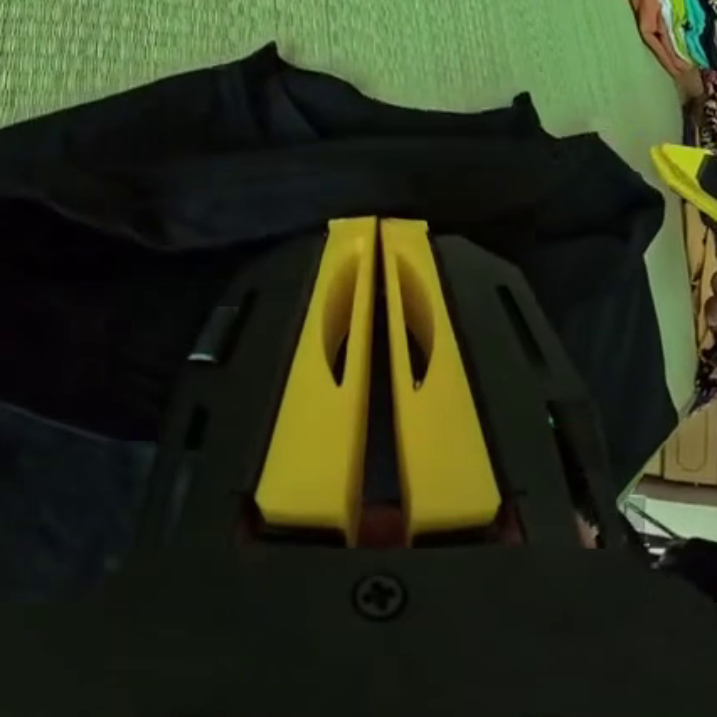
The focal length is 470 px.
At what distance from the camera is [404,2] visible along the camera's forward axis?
26.5 centimetres

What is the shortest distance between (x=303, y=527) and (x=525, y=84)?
0.426 m

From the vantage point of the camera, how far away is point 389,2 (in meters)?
0.257

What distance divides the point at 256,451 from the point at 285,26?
23.8 cm

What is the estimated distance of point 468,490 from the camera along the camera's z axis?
71 millimetres

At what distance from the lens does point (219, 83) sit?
19.3 cm

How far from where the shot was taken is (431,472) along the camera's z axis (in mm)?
73

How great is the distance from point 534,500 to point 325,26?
0.886 feet

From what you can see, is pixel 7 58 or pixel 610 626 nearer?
pixel 610 626

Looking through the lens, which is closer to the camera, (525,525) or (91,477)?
(525,525)

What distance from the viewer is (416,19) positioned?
273mm

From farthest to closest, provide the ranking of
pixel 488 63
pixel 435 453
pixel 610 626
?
pixel 488 63 > pixel 435 453 > pixel 610 626

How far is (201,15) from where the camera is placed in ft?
0.603

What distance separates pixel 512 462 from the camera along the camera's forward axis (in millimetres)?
73

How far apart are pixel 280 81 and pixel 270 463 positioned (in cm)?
20.9

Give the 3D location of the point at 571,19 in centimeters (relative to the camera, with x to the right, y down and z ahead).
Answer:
(26.0, -39.4, 43.2)

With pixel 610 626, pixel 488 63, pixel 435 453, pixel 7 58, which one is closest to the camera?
pixel 610 626

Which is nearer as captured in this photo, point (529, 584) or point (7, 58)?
point (529, 584)

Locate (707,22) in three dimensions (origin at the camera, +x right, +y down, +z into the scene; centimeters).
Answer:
(61.9, -54.4, 53.8)

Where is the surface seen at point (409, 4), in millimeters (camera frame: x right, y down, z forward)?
(35, -245, 267)

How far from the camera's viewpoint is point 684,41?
2.011ft

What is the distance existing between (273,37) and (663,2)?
77.9 centimetres

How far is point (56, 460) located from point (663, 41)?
1.013m
